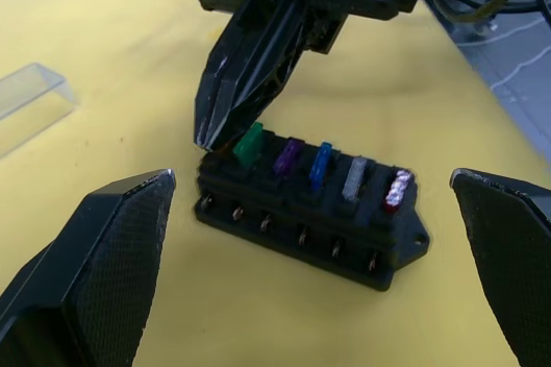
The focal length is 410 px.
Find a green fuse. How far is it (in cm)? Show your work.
Position in the image: (249, 144)
Edge pixels: (239, 161), (262, 132)
Apparent size = sqrt((262 - 239)**2 + (161 - 132)**2) = 37 px
Real size ~ 1.6 cm
Distance = focal length * real size / apparent size = 410 * 1.6 / 37 = 17.7 cm
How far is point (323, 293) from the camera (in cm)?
16.3
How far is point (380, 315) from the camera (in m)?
0.15
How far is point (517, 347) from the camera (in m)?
0.08
